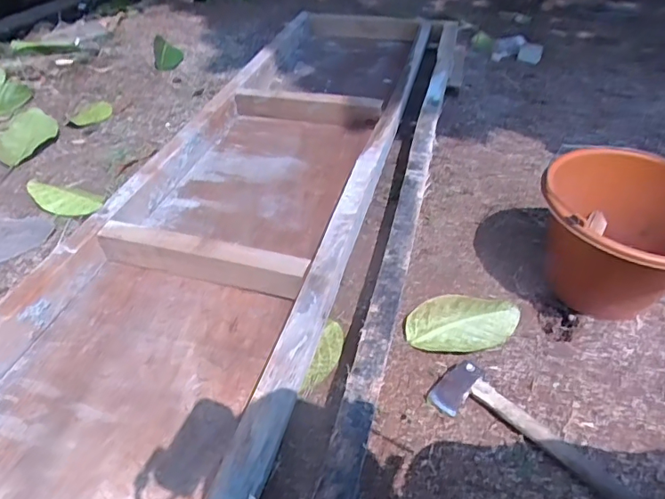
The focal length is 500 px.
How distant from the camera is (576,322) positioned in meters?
0.73

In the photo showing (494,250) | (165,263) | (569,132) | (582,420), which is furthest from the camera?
(569,132)

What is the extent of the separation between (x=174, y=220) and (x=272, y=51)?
639 millimetres

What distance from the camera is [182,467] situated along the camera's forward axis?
1.749ft

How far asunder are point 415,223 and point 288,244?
205 millimetres

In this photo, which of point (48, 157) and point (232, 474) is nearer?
point (232, 474)

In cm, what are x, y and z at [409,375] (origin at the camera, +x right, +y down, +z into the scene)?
(10.1, 16.5, 65.1)

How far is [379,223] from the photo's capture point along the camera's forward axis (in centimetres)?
89.5

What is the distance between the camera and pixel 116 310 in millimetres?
713

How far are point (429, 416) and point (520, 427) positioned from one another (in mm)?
104

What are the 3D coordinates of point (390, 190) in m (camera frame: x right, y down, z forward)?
(0.113, -0.116, 0.972)

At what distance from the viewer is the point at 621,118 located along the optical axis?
124.3cm

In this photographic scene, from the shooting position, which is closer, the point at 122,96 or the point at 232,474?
the point at 232,474

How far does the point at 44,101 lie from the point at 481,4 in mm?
1513

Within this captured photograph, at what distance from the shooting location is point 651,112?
126.1 centimetres

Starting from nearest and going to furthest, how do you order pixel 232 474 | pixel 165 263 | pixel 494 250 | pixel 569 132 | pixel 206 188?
1. pixel 232 474
2. pixel 165 263
3. pixel 494 250
4. pixel 206 188
5. pixel 569 132

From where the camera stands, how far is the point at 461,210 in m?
0.91

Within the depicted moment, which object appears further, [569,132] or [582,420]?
[569,132]

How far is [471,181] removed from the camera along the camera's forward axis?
0.98 metres

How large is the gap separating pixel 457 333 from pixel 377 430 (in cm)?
18.1

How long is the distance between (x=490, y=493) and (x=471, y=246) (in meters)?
0.41

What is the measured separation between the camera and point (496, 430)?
0.59 meters

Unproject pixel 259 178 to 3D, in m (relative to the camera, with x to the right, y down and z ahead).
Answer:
(-0.138, -0.134, 0.941)
